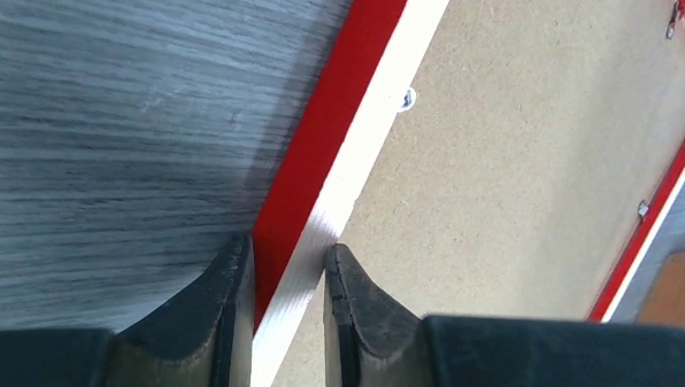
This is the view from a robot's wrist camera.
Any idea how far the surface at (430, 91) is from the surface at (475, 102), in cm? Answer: 3.0 centimetres
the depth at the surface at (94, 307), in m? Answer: 0.124 metres
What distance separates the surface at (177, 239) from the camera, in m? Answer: 0.134 metres
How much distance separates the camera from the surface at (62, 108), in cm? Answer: 10.2 centimetres
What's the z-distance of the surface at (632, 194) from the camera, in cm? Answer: 36.0 centimetres
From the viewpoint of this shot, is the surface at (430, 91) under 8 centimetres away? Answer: No
